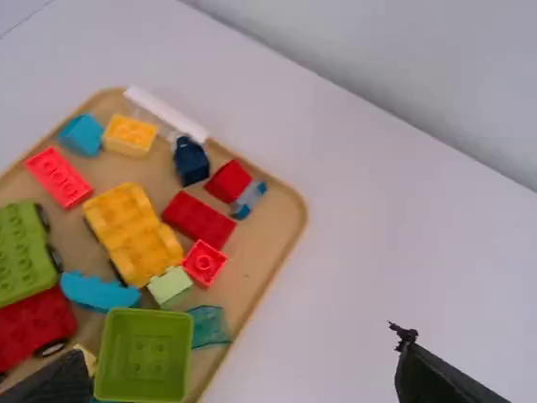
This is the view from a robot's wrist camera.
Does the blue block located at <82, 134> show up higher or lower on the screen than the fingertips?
higher
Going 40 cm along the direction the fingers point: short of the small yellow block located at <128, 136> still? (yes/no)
no
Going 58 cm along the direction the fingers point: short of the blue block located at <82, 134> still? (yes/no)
no
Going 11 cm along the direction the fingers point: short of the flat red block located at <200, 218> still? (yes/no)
yes
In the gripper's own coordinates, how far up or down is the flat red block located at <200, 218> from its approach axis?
down by 6.9 cm
